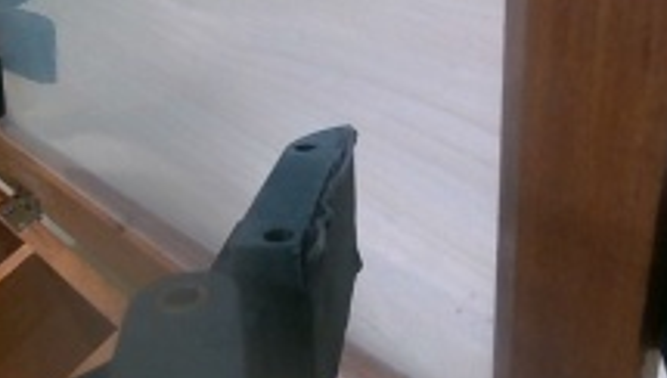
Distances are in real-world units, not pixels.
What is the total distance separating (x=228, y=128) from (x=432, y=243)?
69 mm

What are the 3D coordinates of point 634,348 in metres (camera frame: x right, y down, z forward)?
(0.035, 0.019, 0.076)

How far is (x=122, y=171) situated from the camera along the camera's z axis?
20.3 centimetres

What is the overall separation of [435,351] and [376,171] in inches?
1.12

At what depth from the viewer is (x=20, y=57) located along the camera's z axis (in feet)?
0.758

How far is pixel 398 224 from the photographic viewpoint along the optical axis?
0.099 meters

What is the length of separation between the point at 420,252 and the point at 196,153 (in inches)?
3.41

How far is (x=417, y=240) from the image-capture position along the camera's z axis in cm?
9.7

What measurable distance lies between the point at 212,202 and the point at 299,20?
0.077 meters

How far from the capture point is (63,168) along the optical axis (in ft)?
0.762

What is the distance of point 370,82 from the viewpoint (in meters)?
0.094

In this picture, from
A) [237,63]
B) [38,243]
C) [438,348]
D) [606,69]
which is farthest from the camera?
[38,243]

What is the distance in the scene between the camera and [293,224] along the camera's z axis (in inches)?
3.06

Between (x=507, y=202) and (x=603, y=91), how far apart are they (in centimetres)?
2.1

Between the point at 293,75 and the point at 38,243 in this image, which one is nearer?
the point at 293,75

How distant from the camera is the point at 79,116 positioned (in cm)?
21.4

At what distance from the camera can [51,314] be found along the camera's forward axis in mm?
244

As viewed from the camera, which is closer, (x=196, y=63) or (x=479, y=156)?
(x=479, y=156)

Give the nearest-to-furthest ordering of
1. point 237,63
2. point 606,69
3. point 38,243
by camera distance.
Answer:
point 606,69 → point 237,63 → point 38,243

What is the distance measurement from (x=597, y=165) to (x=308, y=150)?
40mm

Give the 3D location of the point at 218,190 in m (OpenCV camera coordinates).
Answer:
(-0.027, 0.000, 0.167)

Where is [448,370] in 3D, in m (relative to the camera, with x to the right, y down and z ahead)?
(0.017, 0.027, 0.101)

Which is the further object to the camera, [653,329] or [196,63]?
[196,63]
